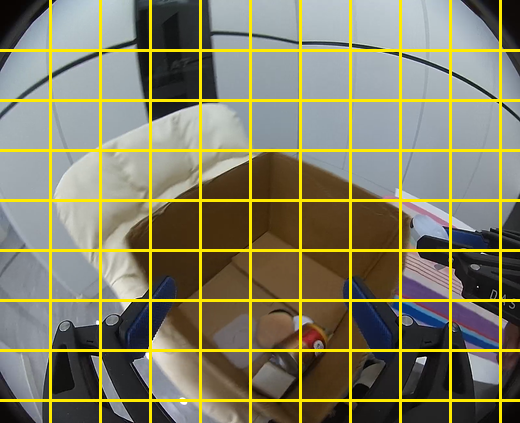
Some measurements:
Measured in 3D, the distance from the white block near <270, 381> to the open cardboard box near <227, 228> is 27 cm.
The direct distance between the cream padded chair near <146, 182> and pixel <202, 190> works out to 20 cm.
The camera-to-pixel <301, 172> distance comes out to 34 cm.
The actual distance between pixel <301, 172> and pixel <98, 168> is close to 39 cm.
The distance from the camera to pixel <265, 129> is 122 cm.
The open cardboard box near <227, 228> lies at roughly 36 cm from the camera.
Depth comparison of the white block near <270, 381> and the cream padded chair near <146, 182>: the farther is the cream padded chair.
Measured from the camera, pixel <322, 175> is 31 cm away.
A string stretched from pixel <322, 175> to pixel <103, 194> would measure 40 cm.
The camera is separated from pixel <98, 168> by 29 cm.
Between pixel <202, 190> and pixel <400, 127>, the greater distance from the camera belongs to pixel <400, 127>.
